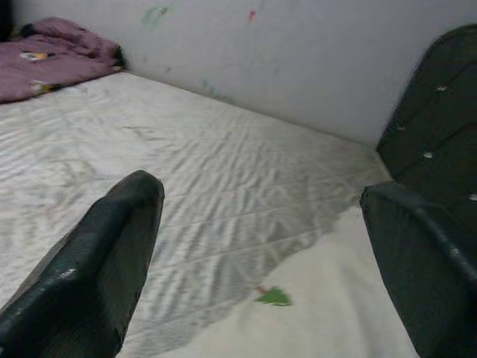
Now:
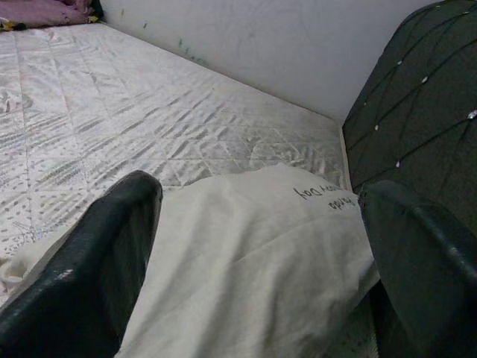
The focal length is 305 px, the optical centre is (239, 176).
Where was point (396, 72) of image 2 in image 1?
[441, 99]
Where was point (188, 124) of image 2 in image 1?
[241, 171]
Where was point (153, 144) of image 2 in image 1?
[220, 199]
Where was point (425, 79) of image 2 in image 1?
out of view
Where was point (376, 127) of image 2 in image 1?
[428, 155]
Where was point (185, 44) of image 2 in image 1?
[210, 84]
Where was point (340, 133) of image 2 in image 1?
[377, 158]
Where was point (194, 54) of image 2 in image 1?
[219, 92]
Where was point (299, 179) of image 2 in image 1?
hidden
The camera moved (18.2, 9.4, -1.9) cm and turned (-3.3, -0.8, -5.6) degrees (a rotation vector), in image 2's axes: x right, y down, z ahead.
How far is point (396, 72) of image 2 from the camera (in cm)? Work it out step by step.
In image 1: (441, 99)
Lens distortion: small
Without the rotation = (441, 99) rotated by (3.3, 0.8, 5.6) degrees = (458, 100)
Parallax in x = 458 − 396 = 62 px
Pixels from centre = 458 − 239 = 219 px
Depth = (focal length × move right − pixels from centre × move ahead) ÷ parallax = (305 × 18.2 − 219 × (-1.9)) ÷ 62 = (5551 − (-416.1)) ÷ 62 = 5967.1 ÷ 62 = 96.2 cm
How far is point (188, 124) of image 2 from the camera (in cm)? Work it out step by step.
In image 1: (241, 171)
Lens distortion: small
Without the rotation = (241, 171) rotated by (3.3, 0.8, 5.6) degrees = (247, 154)
Parallax in x = 247 − 188 = 59 px
Pixels from centre = 247 − 239 = 8 px
Depth = (focal length × move right − pixels from centre × move ahead) ÷ parallax = (305 × 18.2 − 8 × (-1.9)) ÷ 59 = (5551 − (-15.2)) ÷ 59 = 5566.2 ÷ 59 = 94.3 cm
